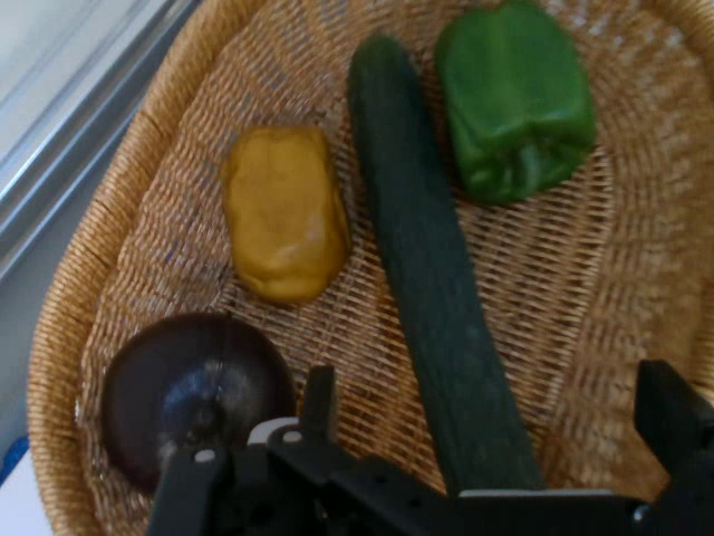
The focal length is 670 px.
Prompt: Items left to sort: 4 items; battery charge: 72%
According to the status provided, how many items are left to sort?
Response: 4 items

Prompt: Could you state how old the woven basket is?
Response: The age of the basket cannot be determined from the photo.

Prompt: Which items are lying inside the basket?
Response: The basket holds a cucumber, a green pepper, a lumpy yellow-brown item and a round dark purple item.

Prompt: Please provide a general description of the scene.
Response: The photo looks down into a woven basket holding four items that resemble vegetables, spaced apart from one another. They are a long dark green cucumber, a green pepper, a lumpy yellow-brown item and a round dark purple item. Black gripper parts are visible along the lower edge of the view.

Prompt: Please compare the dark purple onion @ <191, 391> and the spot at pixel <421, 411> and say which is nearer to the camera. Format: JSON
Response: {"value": "dark purple onion @ <191, 391>"}

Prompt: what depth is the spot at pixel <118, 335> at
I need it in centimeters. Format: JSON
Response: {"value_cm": 32.0}

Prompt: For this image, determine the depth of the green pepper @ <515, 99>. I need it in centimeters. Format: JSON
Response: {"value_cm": 29.2}

